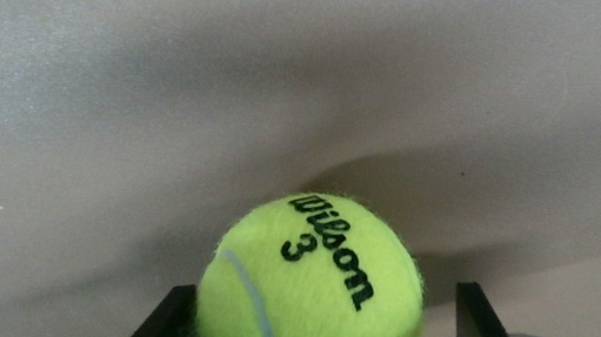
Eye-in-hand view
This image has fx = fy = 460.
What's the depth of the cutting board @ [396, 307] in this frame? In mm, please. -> cutting board not found
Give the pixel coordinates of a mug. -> no mug visible
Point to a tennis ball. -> [309, 298]
